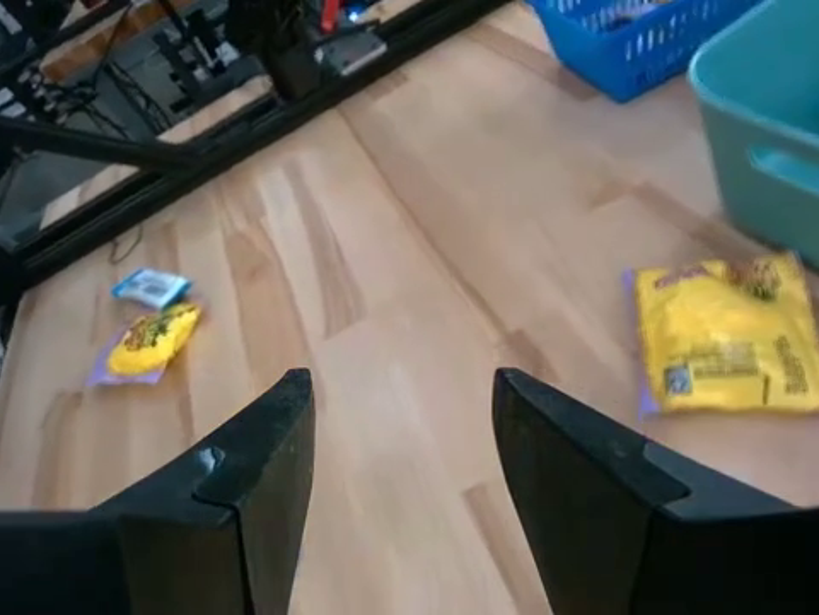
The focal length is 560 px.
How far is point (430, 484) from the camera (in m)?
0.255
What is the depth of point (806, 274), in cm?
24.3
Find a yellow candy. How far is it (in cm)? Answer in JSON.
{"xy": [154, 339], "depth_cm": 38.6}
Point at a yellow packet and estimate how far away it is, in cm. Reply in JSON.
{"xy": [734, 357], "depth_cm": 21.6}
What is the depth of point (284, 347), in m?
0.354
